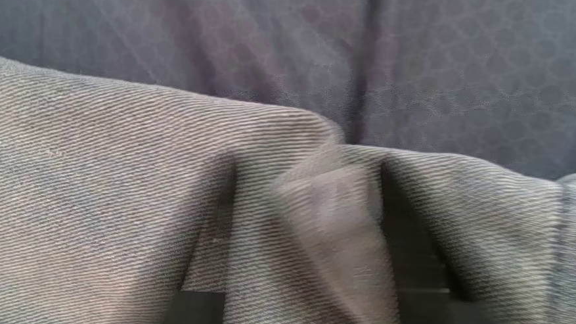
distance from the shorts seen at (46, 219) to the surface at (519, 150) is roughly 15.2 cm
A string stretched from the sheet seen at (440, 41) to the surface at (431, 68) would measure 0.9 cm.
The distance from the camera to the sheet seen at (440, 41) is 14.3 cm.
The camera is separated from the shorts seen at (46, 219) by 12.7 cm.
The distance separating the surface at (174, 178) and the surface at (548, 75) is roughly 12.2 cm.
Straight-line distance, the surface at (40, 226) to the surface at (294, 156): 8.2 cm.
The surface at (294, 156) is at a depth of 11.9 cm.
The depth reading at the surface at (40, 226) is 12.7 cm.
